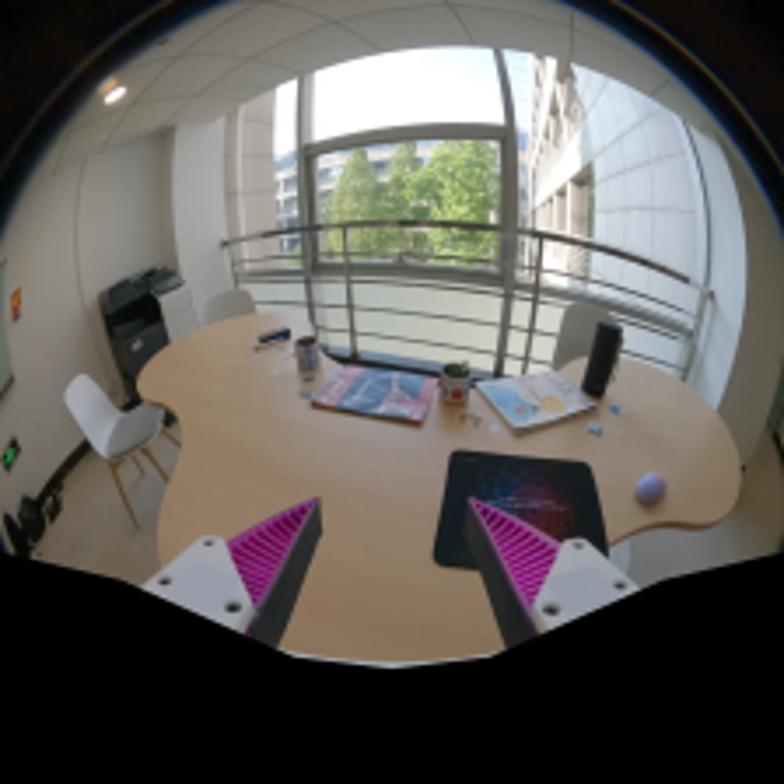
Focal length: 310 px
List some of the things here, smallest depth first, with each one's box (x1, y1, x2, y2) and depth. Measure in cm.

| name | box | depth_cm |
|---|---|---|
| black mouse pad | [434, 452, 609, 567] | 46.4 |
| black cylindrical bottle | [581, 318, 623, 399] | 65.6 |
| small potted plant | [441, 360, 472, 406] | 67.2 |
| colorful magazine | [476, 371, 595, 430] | 71.0 |
| colorful magazine | [312, 364, 438, 424] | 77.9 |
| gray cup | [294, 336, 318, 374] | 84.6 |
| white chair | [553, 301, 609, 371] | 128.6 |
| white chair | [203, 290, 256, 326] | 170.4 |

